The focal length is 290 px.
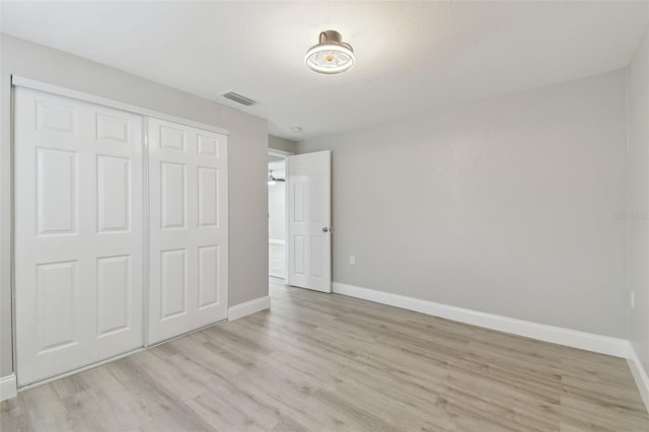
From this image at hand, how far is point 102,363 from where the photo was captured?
2359 mm

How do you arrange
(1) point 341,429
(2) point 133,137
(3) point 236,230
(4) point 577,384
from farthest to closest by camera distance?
(3) point 236,230
(2) point 133,137
(4) point 577,384
(1) point 341,429

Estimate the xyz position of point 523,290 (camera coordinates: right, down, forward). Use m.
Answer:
(2.01, 0.75, 2.93)

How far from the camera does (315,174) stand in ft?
14.9

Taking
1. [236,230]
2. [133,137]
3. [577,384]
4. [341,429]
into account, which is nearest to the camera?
[341,429]

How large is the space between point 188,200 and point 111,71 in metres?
1.24

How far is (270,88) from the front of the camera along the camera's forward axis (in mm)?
2832

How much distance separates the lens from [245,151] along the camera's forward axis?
350 centimetres

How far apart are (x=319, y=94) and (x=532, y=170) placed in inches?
89.0

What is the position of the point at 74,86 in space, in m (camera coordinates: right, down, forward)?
(-1.93, -1.00, 2.23)

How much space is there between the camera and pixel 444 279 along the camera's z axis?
3438 millimetres

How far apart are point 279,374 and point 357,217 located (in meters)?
2.49

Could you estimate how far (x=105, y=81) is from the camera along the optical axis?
2.39 m

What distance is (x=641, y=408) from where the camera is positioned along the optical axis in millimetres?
1838

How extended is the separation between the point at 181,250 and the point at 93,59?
1.75m

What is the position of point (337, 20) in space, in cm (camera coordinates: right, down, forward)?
(8, -123, 183)

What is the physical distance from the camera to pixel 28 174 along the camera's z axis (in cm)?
203

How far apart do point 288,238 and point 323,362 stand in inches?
106

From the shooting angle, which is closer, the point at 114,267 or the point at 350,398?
the point at 350,398

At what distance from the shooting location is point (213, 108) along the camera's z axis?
3.17 m

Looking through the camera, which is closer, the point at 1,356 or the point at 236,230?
the point at 1,356

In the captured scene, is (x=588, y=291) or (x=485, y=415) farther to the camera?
(x=588, y=291)

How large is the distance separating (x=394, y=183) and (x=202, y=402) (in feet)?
10.2
